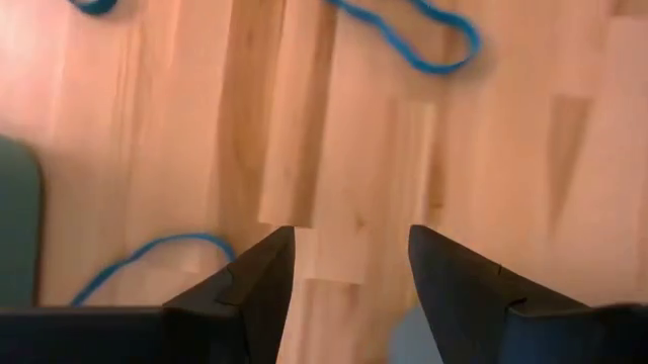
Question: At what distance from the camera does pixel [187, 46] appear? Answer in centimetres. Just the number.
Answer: 27.0

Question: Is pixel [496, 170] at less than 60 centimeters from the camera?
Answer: yep

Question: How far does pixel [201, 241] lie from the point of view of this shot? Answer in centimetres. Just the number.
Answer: 26.7

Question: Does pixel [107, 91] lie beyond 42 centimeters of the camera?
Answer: nope

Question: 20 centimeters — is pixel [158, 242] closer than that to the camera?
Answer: nope

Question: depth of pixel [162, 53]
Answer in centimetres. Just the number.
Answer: 27.0

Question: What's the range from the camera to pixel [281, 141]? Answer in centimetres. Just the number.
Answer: 26.8

